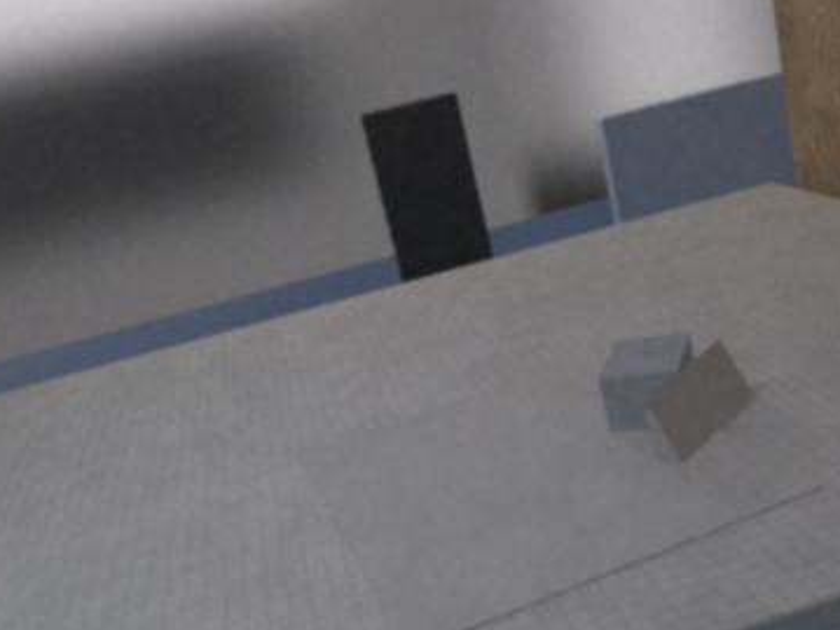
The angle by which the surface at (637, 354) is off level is 0°.
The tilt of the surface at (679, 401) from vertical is 25°.
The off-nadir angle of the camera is 75°.
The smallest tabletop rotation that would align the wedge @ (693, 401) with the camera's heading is 44°.
